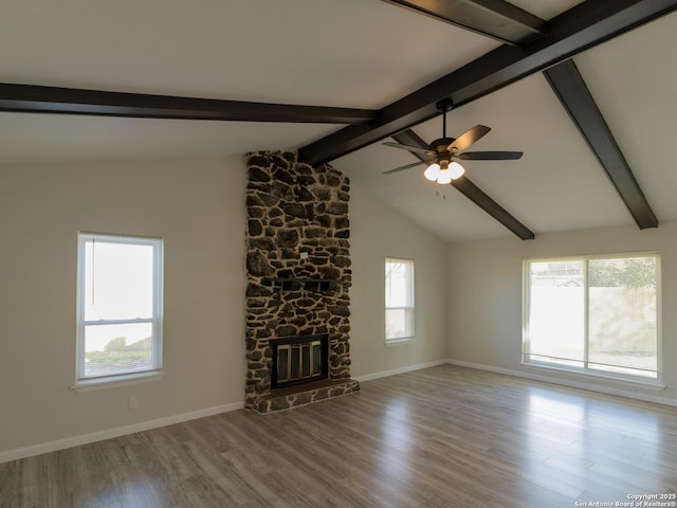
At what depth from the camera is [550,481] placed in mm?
3324

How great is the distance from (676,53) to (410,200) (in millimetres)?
4056

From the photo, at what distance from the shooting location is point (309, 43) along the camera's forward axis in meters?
2.62

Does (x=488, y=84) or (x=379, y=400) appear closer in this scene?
(x=488, y=84)

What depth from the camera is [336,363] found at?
6.12 metres

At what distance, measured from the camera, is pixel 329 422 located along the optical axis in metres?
4.68

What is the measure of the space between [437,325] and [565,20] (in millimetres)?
6150

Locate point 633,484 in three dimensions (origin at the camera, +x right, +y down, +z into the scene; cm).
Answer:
(241, 188, 328)

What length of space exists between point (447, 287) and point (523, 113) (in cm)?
473

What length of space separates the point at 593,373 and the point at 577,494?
12.1 ft

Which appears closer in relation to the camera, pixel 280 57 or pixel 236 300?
pixel 280 57

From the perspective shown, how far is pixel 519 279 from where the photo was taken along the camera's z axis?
23.3 ft

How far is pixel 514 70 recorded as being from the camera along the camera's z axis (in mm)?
3182

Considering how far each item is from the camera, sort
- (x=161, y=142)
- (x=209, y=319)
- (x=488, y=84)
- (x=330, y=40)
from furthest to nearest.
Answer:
(x=209, y=319), (x=161, y=142), (x=488, y=84), (x=330, y=40)

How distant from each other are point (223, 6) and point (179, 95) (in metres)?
1.28

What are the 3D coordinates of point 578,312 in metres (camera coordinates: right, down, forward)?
(3.85, 0.94, 6.43)

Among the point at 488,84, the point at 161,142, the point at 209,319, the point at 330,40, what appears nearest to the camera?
the point at 330,40

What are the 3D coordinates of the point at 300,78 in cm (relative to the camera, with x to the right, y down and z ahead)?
(-30, -139, 318)

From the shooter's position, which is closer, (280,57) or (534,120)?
(280,57)

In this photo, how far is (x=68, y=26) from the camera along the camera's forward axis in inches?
76.7

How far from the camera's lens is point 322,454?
3.84m

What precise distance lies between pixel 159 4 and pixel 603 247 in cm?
653

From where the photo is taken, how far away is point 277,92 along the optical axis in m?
3.40
